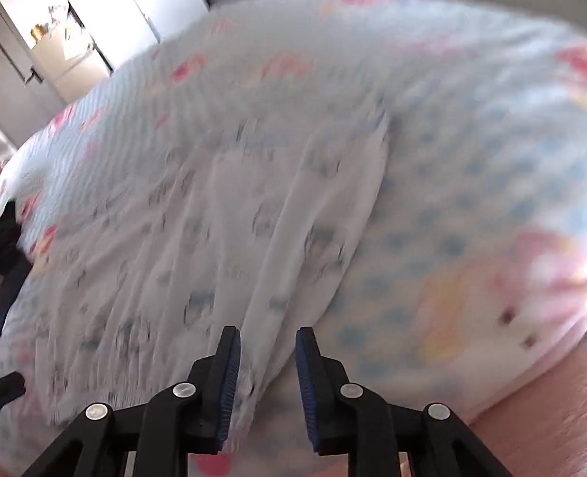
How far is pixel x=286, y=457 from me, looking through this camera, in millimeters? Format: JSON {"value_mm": 150}
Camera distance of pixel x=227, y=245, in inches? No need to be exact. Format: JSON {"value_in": 9}
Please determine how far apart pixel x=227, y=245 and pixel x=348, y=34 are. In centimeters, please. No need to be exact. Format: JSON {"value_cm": 47}
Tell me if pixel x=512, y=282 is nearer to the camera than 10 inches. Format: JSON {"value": true}
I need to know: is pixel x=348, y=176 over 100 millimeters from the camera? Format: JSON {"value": true}
